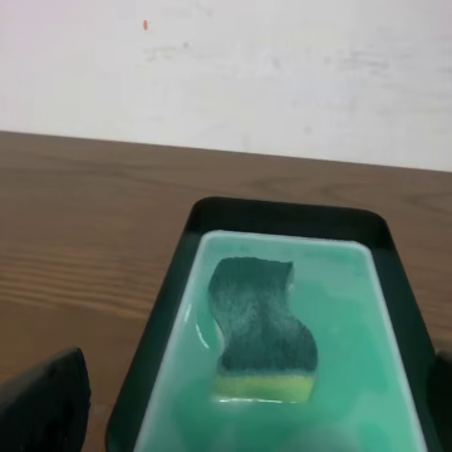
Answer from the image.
<question>Any idea how wide the green sponge is, in cm?</question>
<answer>Best guess: 6.5 centimeters.</answer>
